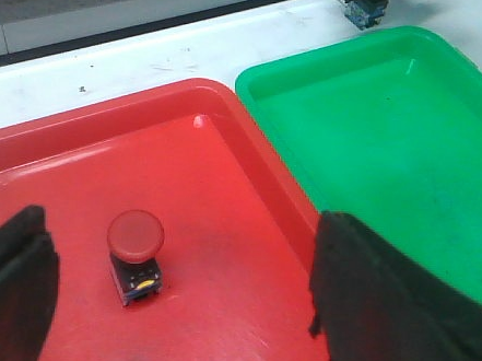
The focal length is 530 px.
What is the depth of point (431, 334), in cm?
7.3
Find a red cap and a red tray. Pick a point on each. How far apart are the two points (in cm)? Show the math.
Red cap: pixel (137, 234), depth ≈ 35.7 cm
Red tray: pixel (177, 152), depth ≈ 50.1 cm
Offset across the image ≈ 5.2 cm
Depth offset = 50.1 - 35.7 = 14.4 cm
Straight-line distance = sqrt(offset across the image^2 + depth offset^2) = sqrt(5.2^2 + 14.4^2) = 15.3 cm
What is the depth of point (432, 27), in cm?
65.9
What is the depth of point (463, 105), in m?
0.573
